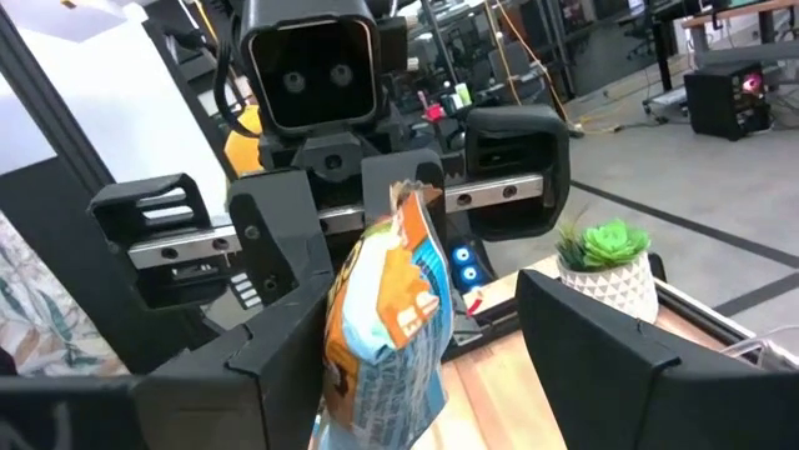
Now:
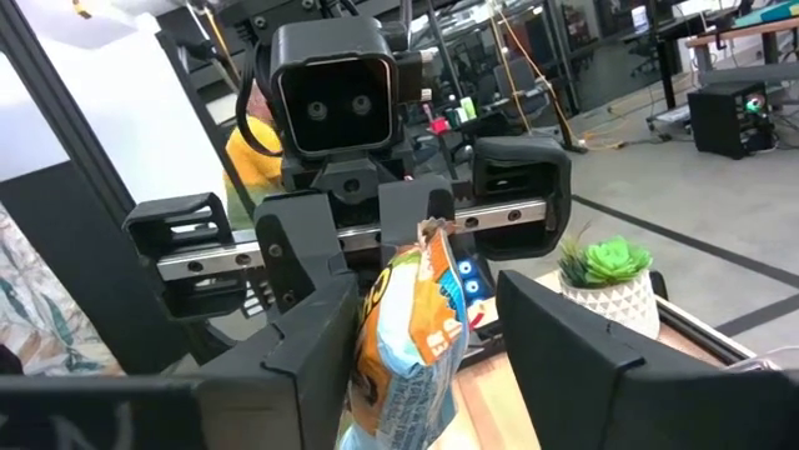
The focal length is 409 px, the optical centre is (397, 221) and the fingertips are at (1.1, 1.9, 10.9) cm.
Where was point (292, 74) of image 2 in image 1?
[264, 39]
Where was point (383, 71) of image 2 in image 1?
[363, 36]
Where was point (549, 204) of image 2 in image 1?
[547, 179]
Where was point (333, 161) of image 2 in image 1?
[313, 136]
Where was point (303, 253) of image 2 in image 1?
[281, 234]
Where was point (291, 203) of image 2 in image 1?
[266, 180]
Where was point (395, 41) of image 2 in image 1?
[376, 6]
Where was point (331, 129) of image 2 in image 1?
[310, 101]
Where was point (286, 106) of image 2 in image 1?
[259, 77]
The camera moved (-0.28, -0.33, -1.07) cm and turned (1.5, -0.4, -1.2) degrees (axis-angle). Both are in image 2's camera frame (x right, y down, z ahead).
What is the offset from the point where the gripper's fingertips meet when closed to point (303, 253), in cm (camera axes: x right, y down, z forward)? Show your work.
Same point in image 1: (281, 234)
Lens distortion: small, but the shift is too small to rely on once the turn is undone
Estimated depth ≈ 14.2 cm
Right of the camera = (x - centre x) * depth / focal length = (303 - 397) * 14.2 / 409 = -3.3 cm
Down from the camera = (y - centre y) * depth / focal length = (253 - 221) * 14.2 / 409 = 1.1 cm
Offset = (right, down, depth) - fingertips = (-3.3, 1.1, 14.2) - (1.1, 1.9, 10.9) = (-4.4, -0.8, 3.3) cm
Between the fingers? no
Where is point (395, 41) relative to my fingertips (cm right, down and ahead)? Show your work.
Same point in image 1: (376, 6)
Lens distortion: small
With the camera's turn undone = (376, 6) rotated by (-1.5, 0.4, 1.2) degrees = (383, 19)
Shift in y = 19 - 41 = -22 px
Pixels from centre = 19 - 221 = -202 px
Depth = (focal length * move down - pixels from centre * move ahead) / shift = (409 * (-0.33) - (-202) * (-1.07)) / (-22) = (-134.97 - 216.14) / (-22) = -351.11 / (-22) = 16.0 cm
Right of the camera = (x - centre x) * depth / focal length = (395 - 397) * 16.0 / 409 = -0.1 cm
Down from the camera = (y - centre y) * depth / focal length = (41 - 221) * 16.0 / 409 = -7.0 cm
Offset = (right, down, depth) - fingertips = (-0.1, -7.0, 16.0) - (1.1, 1.9, 10.9) = (-1.2, -8.9, 5.1) cm
Between the fingers? no
